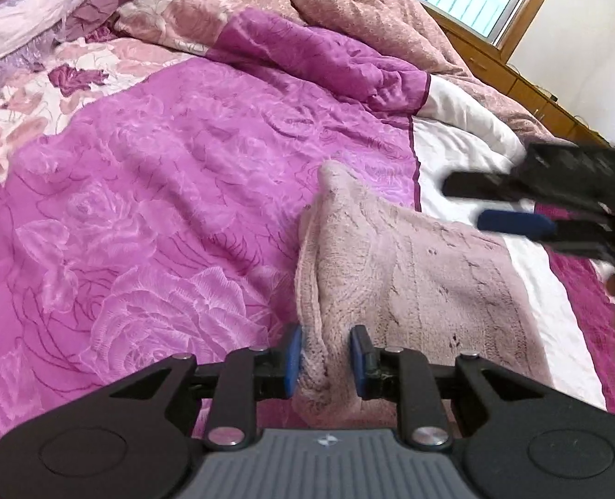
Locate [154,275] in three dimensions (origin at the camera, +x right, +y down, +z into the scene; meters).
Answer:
(-0.099, 0.017, 0.207)

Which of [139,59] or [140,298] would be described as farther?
[139,59]

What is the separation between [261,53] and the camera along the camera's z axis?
524 millimetres

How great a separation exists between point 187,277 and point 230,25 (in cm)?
49.6

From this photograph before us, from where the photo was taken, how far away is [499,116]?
674 millimetres

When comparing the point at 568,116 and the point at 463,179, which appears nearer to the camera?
the point at 463,179

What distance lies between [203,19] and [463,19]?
2764 millimetres

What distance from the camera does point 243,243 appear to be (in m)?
0.258

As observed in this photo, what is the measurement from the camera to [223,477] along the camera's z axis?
49 mm

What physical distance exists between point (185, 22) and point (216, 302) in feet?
1.807

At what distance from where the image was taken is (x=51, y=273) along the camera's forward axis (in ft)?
0.586

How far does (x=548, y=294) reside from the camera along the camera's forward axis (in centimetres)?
40.4

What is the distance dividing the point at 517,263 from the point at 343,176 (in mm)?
332

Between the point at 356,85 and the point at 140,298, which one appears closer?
the point at 140,298

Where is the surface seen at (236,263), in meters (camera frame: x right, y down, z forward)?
(-0.052, 0.010, 0.248)

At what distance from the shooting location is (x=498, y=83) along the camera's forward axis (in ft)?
6.472

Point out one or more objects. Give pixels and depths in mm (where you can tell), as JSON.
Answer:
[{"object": "pink knit garment", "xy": [422, 277]}, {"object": "magenta rose-print quilt", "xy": [168, 203], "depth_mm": 261}]

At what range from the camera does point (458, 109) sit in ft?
1.977
